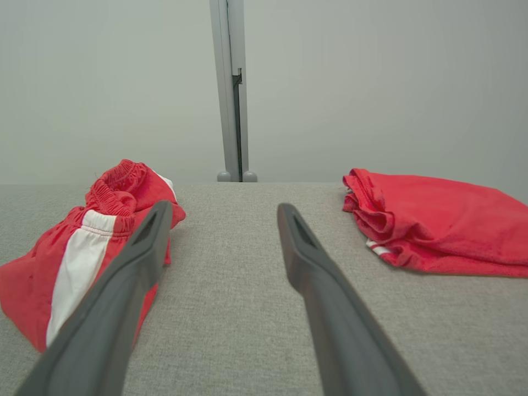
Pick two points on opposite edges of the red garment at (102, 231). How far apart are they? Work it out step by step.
Actual span ≈ 20.3 cm
Endpoints: (11, 318), (162, 176)
Span in the image = √((162 - 11)² + (318 - 176)²) = 207 px
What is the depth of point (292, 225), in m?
0.091
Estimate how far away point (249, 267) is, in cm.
25.8
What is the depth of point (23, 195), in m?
0.455
